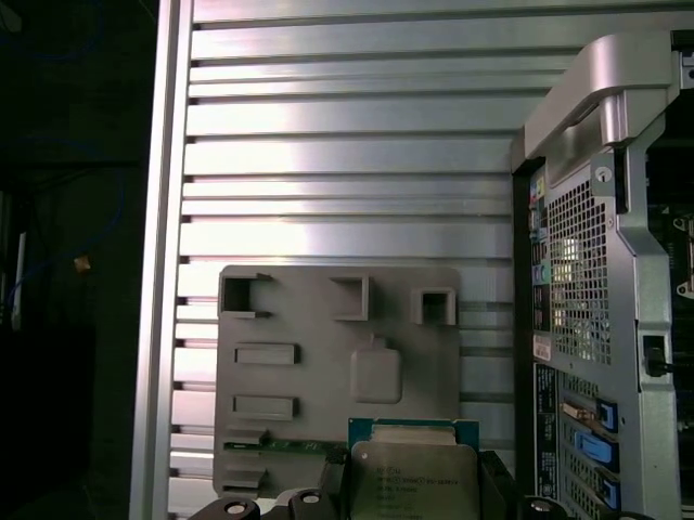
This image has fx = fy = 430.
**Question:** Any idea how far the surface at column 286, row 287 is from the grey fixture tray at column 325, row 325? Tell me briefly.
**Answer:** Roughly 4.9 centimeters in a straight line.

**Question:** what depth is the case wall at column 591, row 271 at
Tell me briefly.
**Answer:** 25.4 centimeters or so.

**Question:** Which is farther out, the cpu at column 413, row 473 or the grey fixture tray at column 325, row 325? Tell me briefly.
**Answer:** Looks like the grey fixture tray.

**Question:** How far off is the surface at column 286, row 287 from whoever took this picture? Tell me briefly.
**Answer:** About 39.0 centimeters from the camera.

